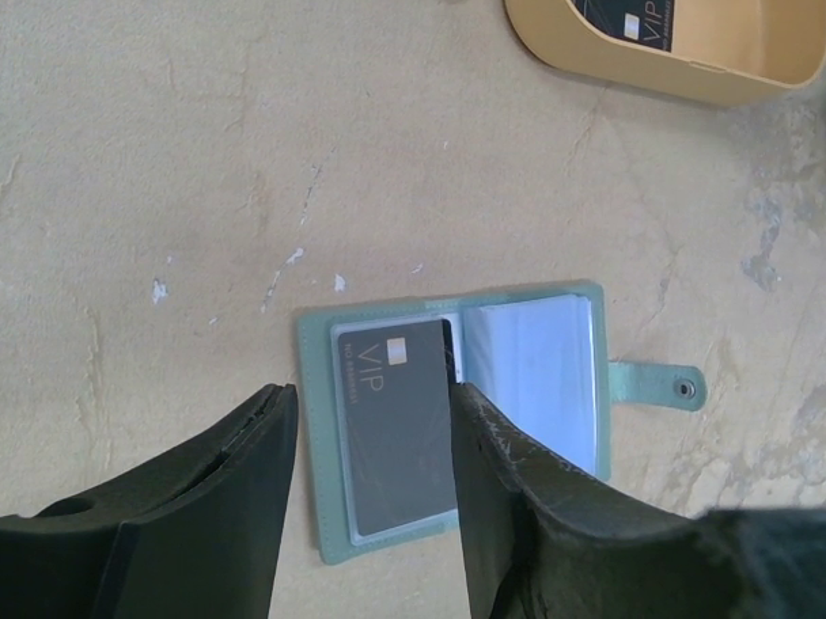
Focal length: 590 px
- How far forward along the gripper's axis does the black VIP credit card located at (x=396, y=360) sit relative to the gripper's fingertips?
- The black VIP credit card located at (x=396, y=360) is 3 inches ahead.
